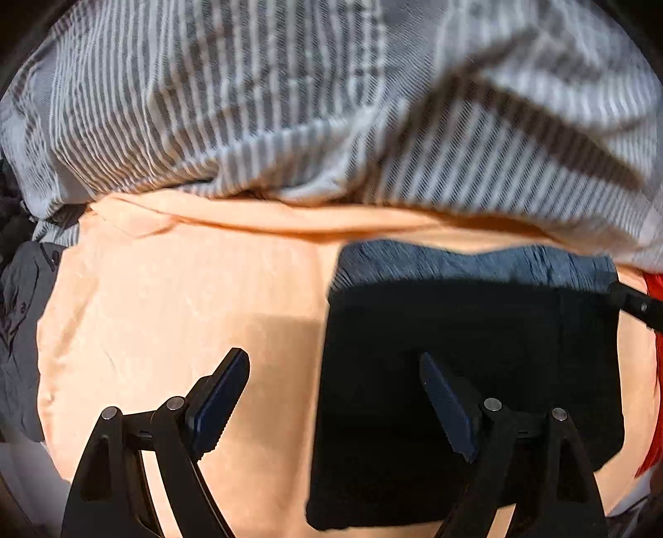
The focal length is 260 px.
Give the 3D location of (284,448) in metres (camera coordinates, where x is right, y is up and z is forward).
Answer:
(-0.044, -0.157, 0.199)

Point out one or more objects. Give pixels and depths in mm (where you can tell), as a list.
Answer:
- pants [468, 331]
- grey-and-white striped blanket [332, 104]
- peach sheet [187, 298]: 237 mm

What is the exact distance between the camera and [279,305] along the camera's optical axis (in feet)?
0.817

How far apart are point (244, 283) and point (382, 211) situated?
16.2 centimetres

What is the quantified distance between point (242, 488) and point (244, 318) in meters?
0.175

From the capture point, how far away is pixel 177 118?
17.0 cm

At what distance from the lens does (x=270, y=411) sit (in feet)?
0.688

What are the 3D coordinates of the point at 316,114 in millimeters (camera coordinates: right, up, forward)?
(-13, 145, 186)

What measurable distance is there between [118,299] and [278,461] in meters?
0.259

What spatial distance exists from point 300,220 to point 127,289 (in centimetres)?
22.8

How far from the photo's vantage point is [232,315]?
23.7 cm

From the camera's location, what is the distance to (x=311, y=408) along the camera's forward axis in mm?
216

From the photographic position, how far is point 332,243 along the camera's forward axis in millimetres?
275

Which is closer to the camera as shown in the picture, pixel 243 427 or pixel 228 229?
pixel 243 427

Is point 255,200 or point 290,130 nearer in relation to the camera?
point 290,130

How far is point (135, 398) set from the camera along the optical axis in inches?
7.56

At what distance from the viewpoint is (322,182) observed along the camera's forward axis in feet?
0.755
